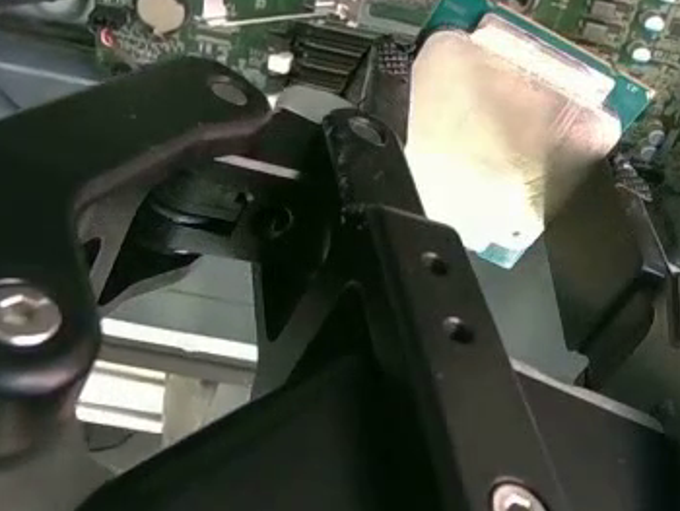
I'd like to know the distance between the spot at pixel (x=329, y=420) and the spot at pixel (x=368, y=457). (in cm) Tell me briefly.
Somewhere around 0.5 cm.
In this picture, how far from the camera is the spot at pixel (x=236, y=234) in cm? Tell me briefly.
Maybe 10.8 cm.
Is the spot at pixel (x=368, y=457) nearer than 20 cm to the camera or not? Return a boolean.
True
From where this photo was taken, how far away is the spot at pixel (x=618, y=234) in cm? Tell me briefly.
Close to 12.9 cm.
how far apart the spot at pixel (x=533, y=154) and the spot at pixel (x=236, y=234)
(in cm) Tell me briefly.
Roughly 6.5 cm in a straight line.
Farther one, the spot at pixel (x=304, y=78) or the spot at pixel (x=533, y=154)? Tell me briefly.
The spot at pixel (x=304, y=78), I'd say.
